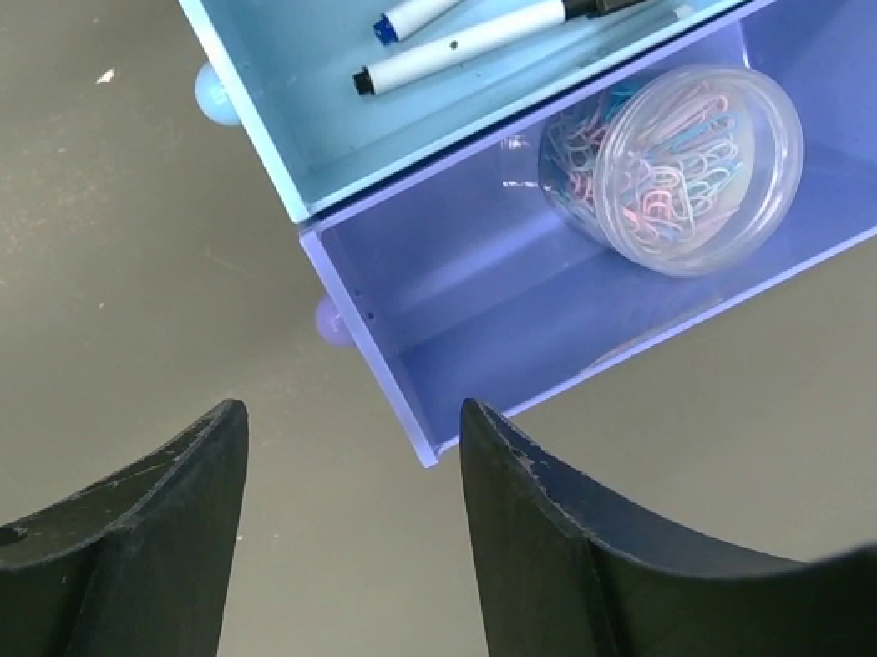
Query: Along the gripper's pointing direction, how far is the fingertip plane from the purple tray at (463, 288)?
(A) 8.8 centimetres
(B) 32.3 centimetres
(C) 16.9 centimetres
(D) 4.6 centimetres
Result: (A) 8.8 centimetres
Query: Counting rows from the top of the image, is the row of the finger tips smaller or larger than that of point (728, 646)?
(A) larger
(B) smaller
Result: (B) smaller
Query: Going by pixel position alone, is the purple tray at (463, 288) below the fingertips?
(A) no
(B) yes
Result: (A) no
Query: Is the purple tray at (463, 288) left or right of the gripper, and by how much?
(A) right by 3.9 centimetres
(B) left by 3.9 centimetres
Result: (A) right by 3.9 centimetres
